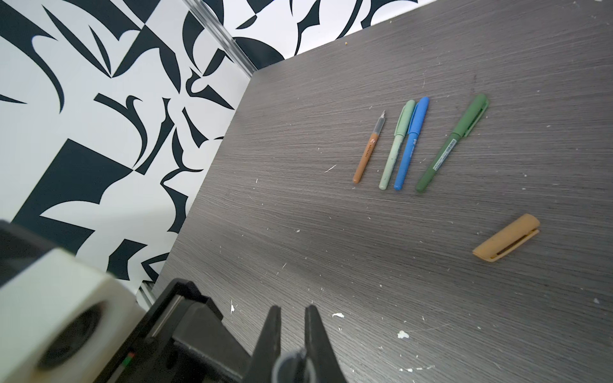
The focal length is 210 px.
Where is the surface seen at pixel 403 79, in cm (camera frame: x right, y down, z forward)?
(18.9, -18.2, 36.5)

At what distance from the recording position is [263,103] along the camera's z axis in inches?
24.52

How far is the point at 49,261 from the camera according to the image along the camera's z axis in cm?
6.3

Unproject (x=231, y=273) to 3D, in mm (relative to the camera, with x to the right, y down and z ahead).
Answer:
(-119, 146, 422)

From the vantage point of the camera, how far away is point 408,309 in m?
0.24

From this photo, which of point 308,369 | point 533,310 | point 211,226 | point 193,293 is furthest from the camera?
point 211,226

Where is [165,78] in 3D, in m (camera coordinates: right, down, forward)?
(-0.359, -0.306, 0.608)

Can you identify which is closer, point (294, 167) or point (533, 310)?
point (533, 310)

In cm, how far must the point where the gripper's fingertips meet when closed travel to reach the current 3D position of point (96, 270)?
7.2

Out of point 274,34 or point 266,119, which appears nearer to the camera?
point 266,119

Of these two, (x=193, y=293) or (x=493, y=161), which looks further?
(x=493, y=161)

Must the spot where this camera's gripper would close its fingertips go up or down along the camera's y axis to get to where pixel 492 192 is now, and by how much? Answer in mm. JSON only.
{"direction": "up", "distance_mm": 52}

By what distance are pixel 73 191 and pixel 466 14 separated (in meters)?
0.84

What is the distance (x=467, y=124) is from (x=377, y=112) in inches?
5.25

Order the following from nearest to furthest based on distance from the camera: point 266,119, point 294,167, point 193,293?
point 193,293
point 294,167
point 266,119

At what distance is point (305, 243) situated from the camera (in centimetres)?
34.8

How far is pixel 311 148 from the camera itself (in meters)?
0.43

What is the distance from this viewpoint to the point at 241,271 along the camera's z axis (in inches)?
16.08

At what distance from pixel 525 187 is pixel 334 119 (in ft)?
0.95

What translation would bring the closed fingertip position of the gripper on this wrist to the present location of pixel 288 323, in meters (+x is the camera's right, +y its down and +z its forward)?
(-0.005, 0.126, 0.217)

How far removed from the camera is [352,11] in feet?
1.63

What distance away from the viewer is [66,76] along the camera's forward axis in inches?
18.48

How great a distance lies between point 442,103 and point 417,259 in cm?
21.2

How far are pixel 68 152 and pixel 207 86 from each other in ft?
1.28

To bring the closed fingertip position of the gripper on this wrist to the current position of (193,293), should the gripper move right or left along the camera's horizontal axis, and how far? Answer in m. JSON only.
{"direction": "left", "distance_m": 0.065}

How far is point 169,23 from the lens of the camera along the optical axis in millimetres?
598

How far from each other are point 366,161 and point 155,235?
0.62 m
